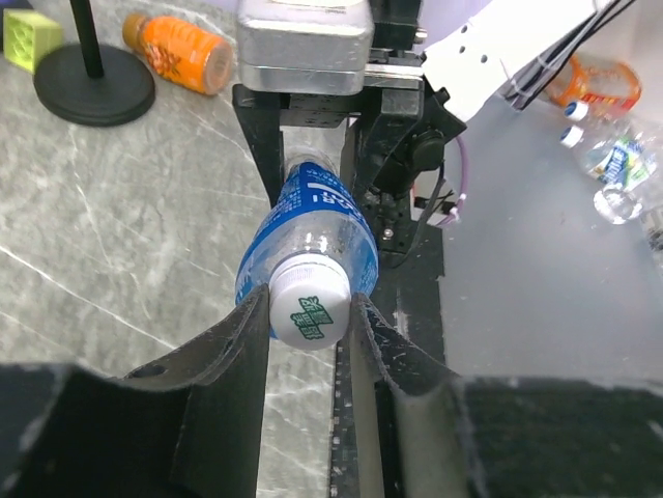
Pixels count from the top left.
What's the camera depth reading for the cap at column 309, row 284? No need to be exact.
~14 centimeters
